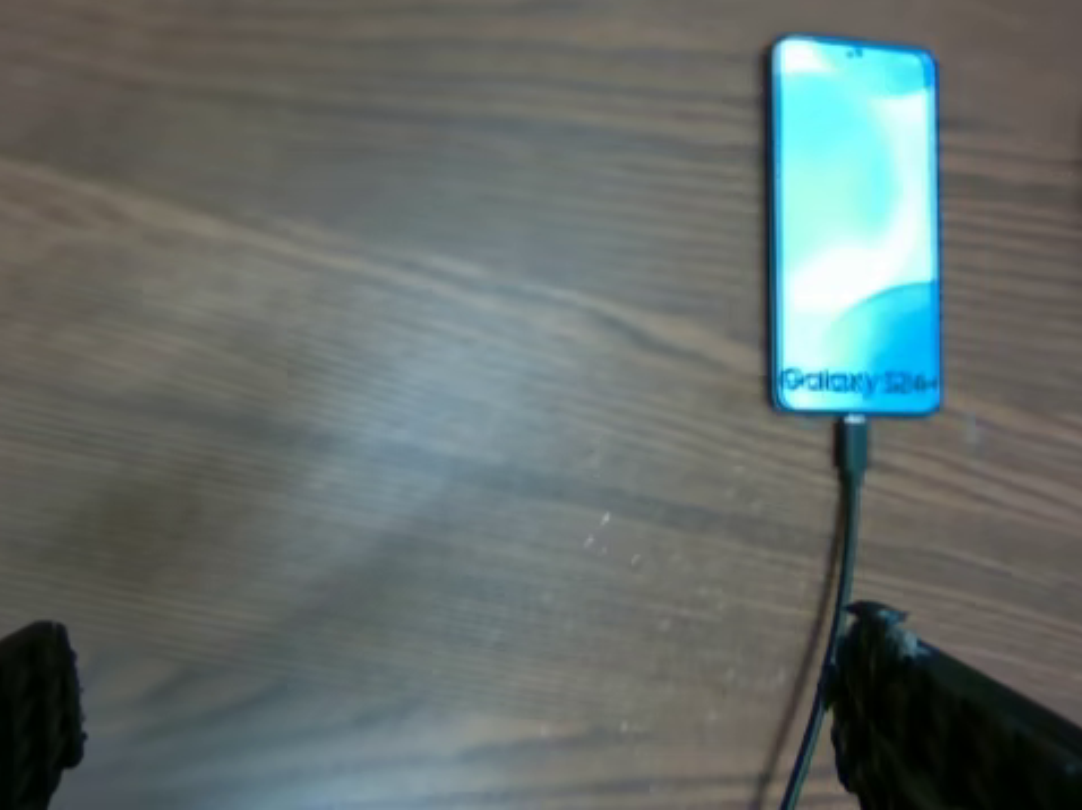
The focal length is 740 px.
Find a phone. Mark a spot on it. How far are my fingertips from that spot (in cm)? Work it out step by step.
Where the fingertips would meet: at (426, 664), depth: about 9.5 cm
Phone: at (852, 87), depth: about 30.4 cm
Forward = object depth - fingertip depth = 30.4 - 9.5 = 20.9 cm
Right of the fingertips: about 17.6 cm
Down from the fingertips: about -16.6 cm
Total distance = sqrt(forward^2 + right^2 + down^2) = sqrt(20.9^2 + 17.6^2 + (-16.6)^2) = 32.0 cm
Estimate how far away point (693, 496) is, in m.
0.293
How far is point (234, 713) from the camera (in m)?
0.262
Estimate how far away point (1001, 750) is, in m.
0.069
